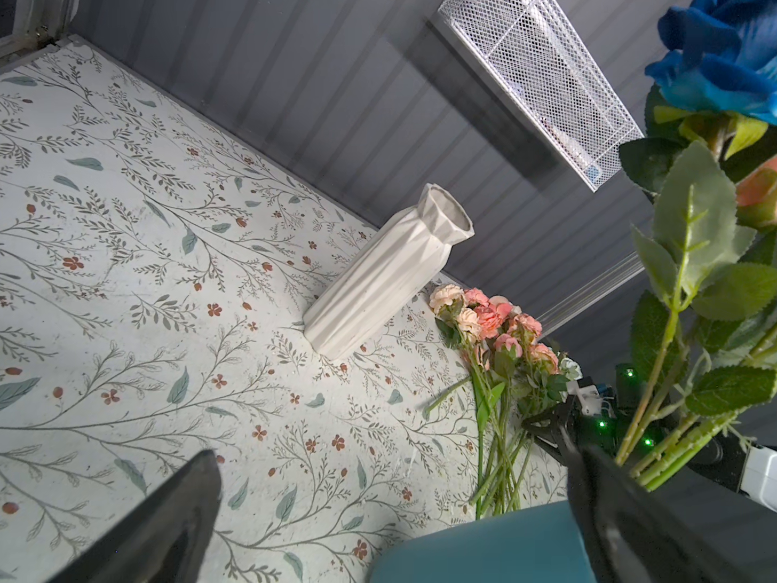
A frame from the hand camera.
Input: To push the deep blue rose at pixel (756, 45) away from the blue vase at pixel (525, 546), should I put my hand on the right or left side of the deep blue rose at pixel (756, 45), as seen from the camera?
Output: Left.
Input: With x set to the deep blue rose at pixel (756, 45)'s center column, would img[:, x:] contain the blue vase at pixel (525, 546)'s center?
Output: No.
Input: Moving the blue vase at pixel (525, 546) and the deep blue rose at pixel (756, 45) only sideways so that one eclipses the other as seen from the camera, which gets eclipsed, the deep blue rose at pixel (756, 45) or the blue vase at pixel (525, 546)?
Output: The blue vase.
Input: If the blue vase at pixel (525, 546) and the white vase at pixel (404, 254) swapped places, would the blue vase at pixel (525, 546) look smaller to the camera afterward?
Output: Yes.
